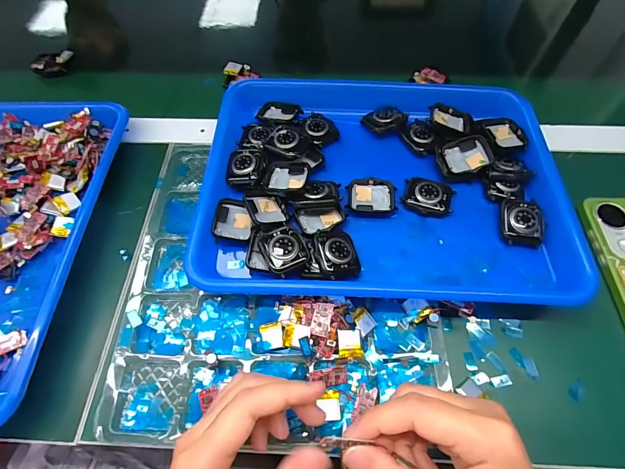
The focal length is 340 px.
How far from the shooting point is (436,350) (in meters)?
0.264

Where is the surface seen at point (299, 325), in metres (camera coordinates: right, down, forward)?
(-0.010, 0.072, 0.268)

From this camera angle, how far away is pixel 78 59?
128.6cm

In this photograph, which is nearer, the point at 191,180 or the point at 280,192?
the point at 280,192

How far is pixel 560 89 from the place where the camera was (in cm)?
141.3

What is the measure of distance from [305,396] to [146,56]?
1.632 metres

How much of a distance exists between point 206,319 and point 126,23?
1.446 metres

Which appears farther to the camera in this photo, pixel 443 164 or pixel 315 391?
pixel 443 164

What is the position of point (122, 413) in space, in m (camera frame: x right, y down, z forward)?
(-0.143, 0.135, 0.253)

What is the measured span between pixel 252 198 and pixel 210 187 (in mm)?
39

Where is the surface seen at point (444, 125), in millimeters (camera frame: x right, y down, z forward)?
(141, -117, 359)

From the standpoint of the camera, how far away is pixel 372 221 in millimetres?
312

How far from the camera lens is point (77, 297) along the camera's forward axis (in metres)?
0.312

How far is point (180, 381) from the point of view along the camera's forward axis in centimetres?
26.5

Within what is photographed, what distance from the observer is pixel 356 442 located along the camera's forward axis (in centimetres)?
18.1

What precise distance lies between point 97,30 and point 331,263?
145.2cm

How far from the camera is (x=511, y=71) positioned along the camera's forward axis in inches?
79.61

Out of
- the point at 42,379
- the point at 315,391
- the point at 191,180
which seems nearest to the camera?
the point at 315,391

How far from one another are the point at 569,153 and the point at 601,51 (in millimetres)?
994

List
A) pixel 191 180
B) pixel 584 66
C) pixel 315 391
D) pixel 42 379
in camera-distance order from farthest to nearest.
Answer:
pixel 584 66
pixel 191 180
pixel 42 379
pixel 315 391

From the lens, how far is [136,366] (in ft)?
0.889

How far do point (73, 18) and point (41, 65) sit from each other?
991 mm
